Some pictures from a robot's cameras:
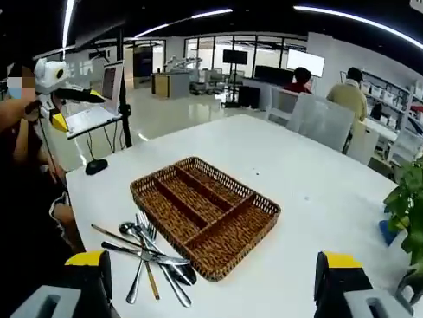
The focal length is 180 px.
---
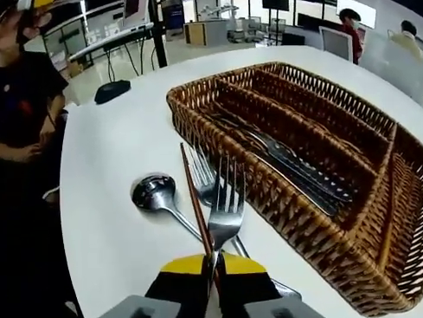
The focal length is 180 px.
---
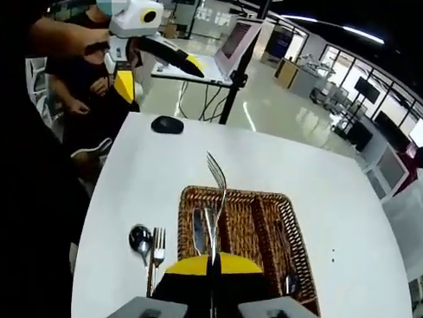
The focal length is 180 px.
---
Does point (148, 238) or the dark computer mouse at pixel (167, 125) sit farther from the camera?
the dark computer mouse at pixel (167, 125)

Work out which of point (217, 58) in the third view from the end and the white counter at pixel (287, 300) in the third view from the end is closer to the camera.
the white counter at pixel (287, 300) in the third view from the end

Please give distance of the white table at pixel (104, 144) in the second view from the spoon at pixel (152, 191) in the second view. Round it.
15 cm

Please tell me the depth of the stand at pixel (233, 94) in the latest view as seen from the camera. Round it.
76 cm

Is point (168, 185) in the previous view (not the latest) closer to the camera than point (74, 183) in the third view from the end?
yes

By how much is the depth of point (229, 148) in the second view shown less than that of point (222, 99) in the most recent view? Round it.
265 cm

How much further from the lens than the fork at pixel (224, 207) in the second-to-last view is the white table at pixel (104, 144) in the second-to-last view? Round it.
10 cm

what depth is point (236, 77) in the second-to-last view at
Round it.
29 cm

